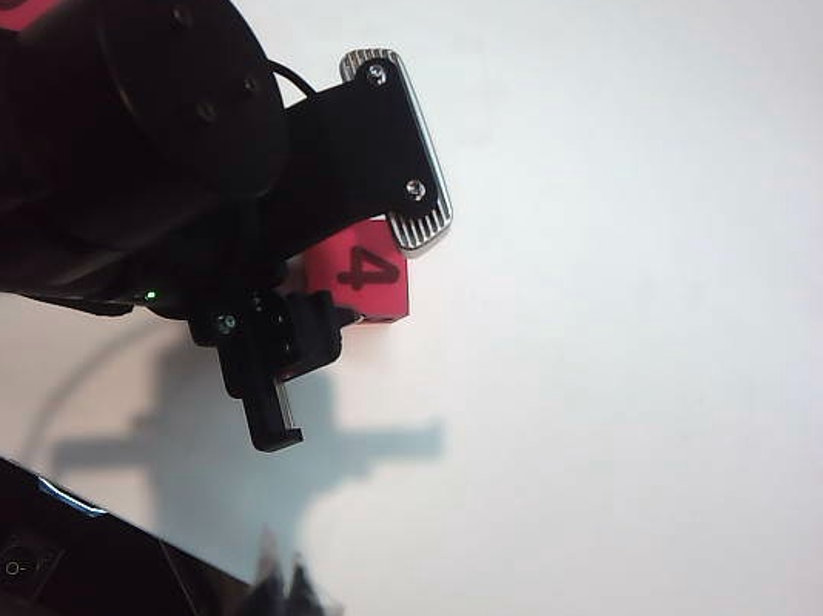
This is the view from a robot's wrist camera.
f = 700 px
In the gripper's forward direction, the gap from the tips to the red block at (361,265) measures 24.9 centimetres.
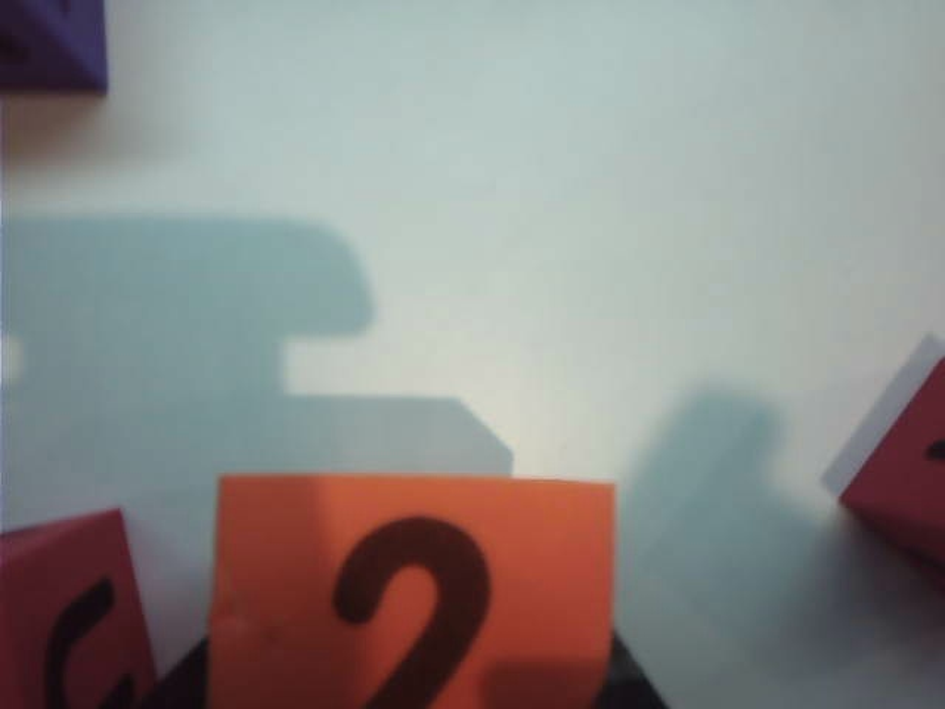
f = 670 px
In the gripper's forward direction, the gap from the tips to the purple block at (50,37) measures 7.4 centimetres.
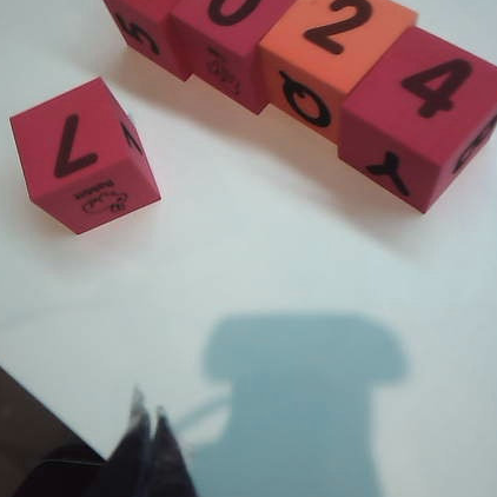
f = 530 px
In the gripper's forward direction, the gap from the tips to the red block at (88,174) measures 15.6 centimetres.
